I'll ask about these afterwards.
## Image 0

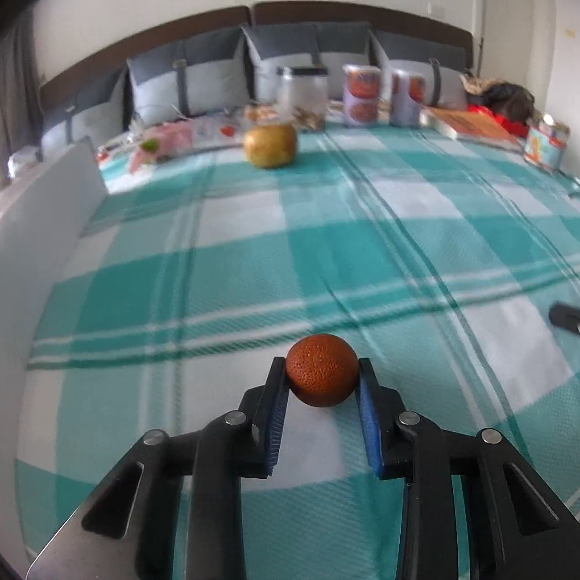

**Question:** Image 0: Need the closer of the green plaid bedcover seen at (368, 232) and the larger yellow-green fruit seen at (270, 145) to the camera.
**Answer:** The green plaid bedcover.

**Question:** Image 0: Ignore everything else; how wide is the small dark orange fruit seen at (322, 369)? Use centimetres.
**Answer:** About 2.9 centimeters.

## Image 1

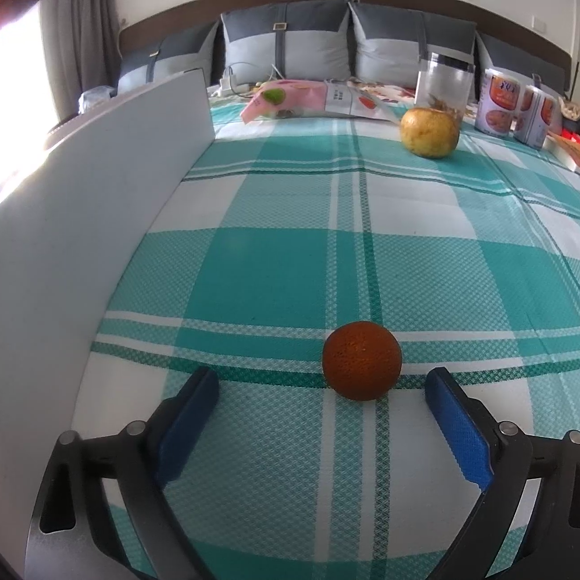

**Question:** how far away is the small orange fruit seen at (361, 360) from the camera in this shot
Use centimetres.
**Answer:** About 9.6 centimeters.

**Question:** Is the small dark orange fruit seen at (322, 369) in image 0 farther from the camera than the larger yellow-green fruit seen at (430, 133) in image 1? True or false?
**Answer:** False.

